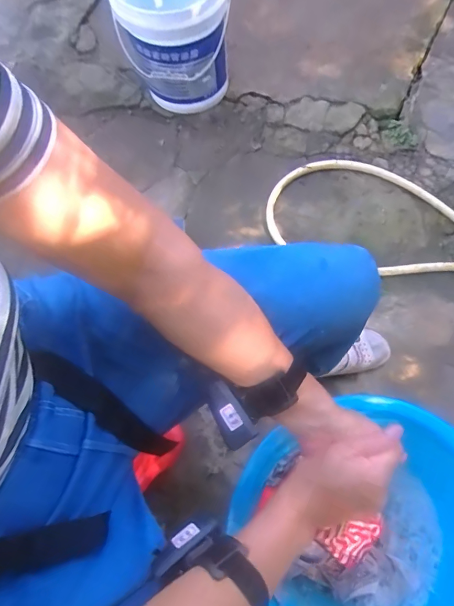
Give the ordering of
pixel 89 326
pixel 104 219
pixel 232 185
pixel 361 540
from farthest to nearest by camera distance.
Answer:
pixel 232 185 → pixel 361 540 → pixel 89 326 → pixel 104 219

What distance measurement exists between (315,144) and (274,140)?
4.21 inches

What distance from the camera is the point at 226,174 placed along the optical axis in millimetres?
1070

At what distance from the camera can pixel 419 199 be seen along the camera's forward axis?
3.321 feet

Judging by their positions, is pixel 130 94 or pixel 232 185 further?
pixel 130 94

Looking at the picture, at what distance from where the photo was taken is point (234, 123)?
3.783 ft

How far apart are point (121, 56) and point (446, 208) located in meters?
1.000

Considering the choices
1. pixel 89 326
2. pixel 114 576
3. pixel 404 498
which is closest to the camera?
pixel 114 576

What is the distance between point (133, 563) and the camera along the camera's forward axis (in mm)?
380

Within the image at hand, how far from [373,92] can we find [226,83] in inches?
15.59

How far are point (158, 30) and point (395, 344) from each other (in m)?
0.868

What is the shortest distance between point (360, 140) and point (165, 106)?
52.8cm

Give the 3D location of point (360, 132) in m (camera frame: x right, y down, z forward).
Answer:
(0.360, -0.447, 1.104)

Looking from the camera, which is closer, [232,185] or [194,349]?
[194,349]

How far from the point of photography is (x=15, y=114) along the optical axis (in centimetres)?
26.2

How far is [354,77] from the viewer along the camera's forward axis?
114.1cm

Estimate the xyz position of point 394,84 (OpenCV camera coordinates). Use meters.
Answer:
(0.460, -0.586, 1.131)

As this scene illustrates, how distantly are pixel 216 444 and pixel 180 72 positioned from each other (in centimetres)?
86.2

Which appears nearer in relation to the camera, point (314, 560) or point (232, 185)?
point (314, 560)

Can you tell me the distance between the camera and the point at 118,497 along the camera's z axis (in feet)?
1.390

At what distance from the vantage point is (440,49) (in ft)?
3.876

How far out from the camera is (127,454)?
447 millimetres

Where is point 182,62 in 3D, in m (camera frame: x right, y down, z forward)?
(-0.095, -0.548, 1.025)
